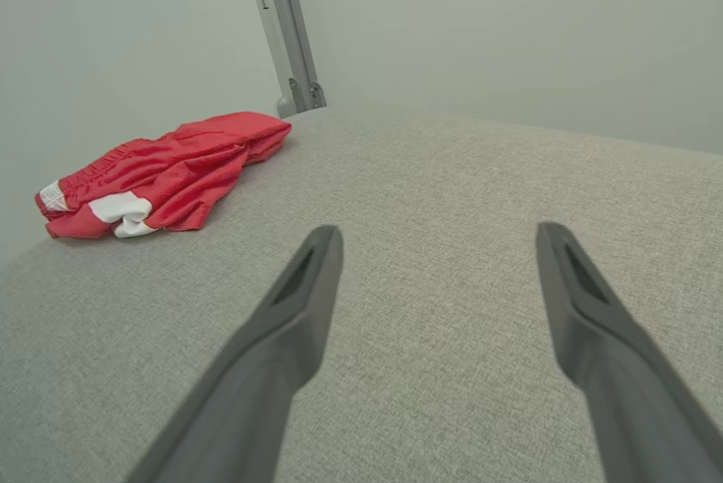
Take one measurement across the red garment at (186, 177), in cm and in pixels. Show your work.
True span ≈ 23.1 cm
Edge pixels: (49, 222), (279, 148)
Apparent span = sqrt((279 - 49)^2 + (222 - 148)^2) = 242 px
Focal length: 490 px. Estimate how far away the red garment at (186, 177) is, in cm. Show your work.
Depth = focal length * true span / apparent span = 490 * 23.1 / 242 = 46.8 cm
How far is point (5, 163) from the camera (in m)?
0.700
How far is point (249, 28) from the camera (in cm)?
98.4
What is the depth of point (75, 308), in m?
0.358
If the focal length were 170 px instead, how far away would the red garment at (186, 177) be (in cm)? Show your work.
Depth = focal length * true span / apparent span = 170 * 23.1 / 242 = 16.2 cm
